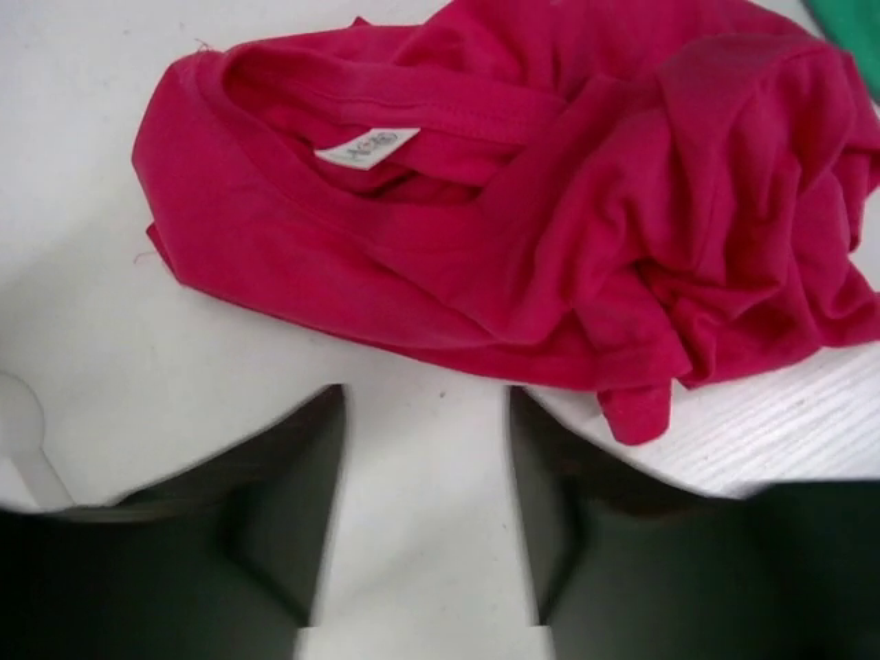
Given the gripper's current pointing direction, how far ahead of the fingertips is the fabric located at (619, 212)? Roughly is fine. 0.07 m
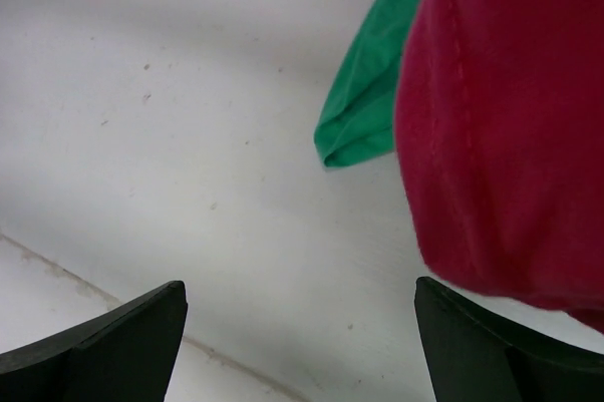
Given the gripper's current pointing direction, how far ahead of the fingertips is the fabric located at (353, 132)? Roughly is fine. 0.16 m
